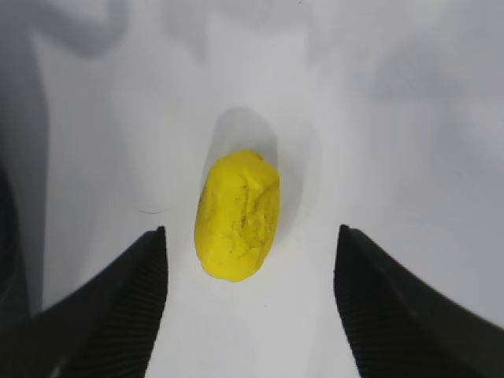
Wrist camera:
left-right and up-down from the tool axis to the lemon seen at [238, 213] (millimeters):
left 5, down 22
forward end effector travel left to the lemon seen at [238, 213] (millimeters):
64
